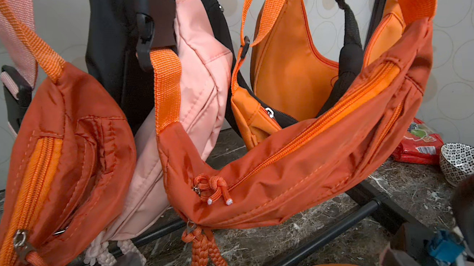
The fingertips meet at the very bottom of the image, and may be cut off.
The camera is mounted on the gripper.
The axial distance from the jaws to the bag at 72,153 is 3.7 inches.
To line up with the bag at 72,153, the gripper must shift left.
